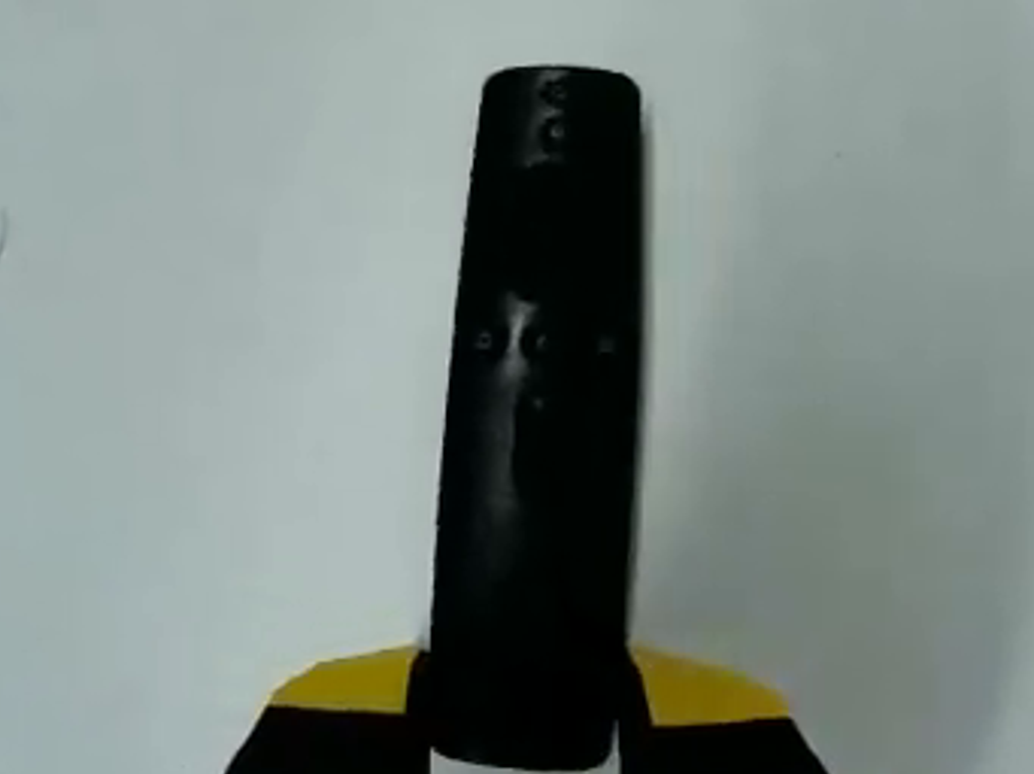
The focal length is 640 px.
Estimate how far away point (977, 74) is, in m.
0.16
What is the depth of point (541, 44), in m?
0.16
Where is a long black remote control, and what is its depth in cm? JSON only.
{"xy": [526, 669], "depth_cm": 10.3}
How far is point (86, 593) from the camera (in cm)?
13.2
